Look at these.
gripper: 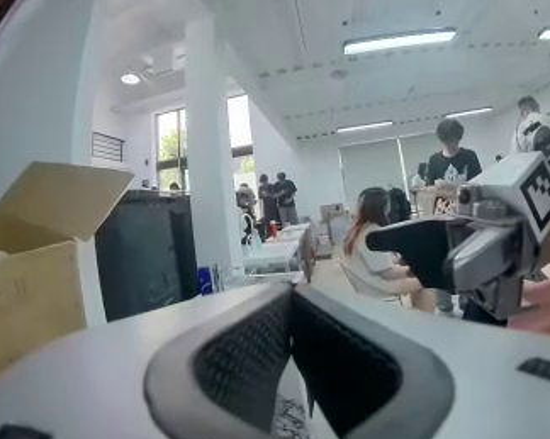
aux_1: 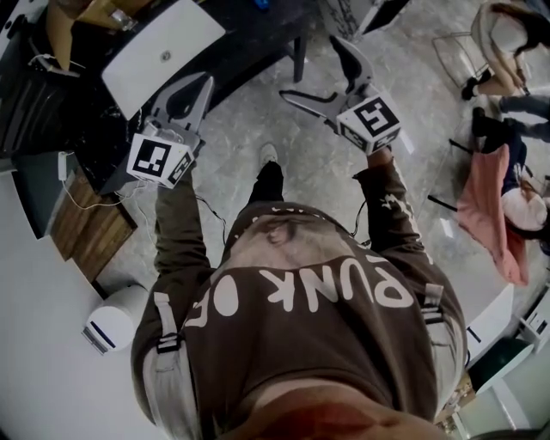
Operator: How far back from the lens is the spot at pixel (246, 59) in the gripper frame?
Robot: 252 cm
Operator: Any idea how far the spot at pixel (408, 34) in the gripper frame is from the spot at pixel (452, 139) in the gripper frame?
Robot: 111 cm
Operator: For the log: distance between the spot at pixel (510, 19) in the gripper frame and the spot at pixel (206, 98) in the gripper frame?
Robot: 364 cm
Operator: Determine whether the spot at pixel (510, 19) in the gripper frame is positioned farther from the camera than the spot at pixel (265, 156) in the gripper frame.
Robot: no
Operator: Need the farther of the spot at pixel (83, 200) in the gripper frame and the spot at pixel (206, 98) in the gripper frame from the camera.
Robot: the spot at pixel (206, 98) in the gripper frame
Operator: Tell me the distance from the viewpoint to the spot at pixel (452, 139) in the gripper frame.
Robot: 172 cm
